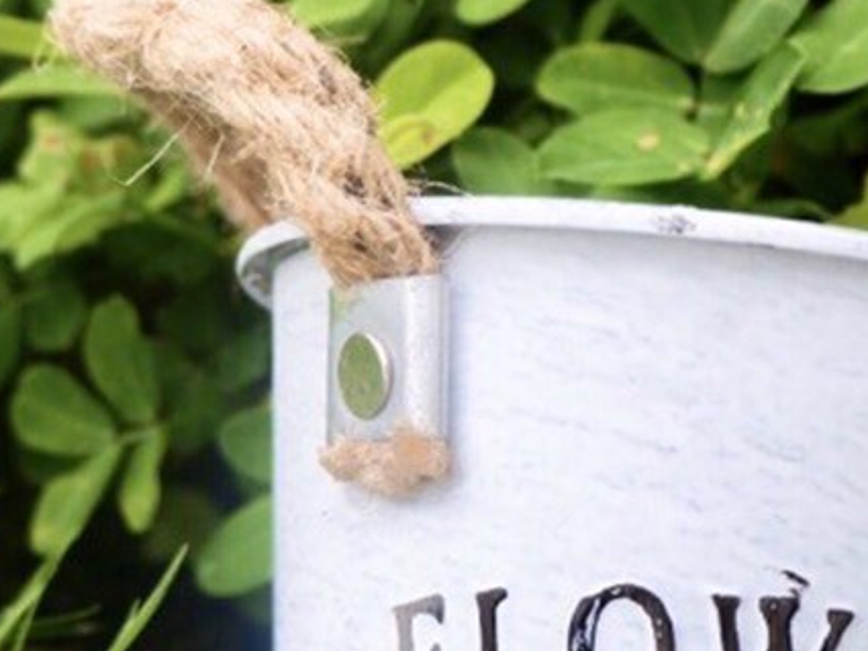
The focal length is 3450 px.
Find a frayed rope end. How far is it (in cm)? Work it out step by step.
Pixel: (389, 462)
Endpoints: (321, 462), (448, 460)
Span in the image = √((448 − 321)² + (462 − 460)²) = 127 px
True span ≈ 1.5 cm
Distance = focal length × true span ÷ span in the image = 3450 × 1.5 ÷ 127 = 40.7 cm
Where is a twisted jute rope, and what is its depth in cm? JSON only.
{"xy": [260, 131], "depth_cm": 41.2}
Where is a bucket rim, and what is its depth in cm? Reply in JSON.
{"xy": [758, 235], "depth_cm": 40.0}
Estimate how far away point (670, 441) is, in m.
0.41
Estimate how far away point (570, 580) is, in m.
0.41
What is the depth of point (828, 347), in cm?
40.5
